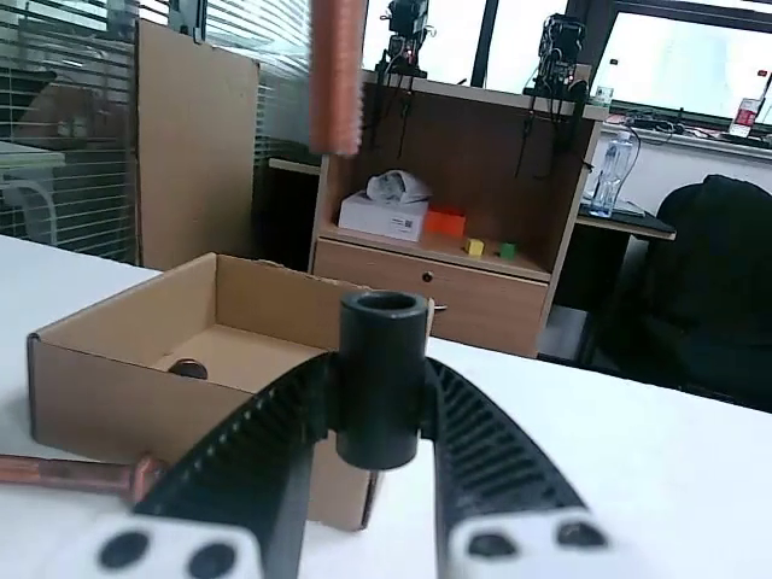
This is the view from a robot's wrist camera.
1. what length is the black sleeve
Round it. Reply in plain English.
The real-world length of the black sleeve comes to approximately 4 cm.
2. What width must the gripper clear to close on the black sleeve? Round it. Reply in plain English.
Width-wise, the black sleeve comes in at 2 cm.
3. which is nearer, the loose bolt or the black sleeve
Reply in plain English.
Comparing how far the loose bolt and the black sleeve are from the camera, the nearer is the black sleeve.
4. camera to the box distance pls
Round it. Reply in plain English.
The depth at the box is 34 cm.
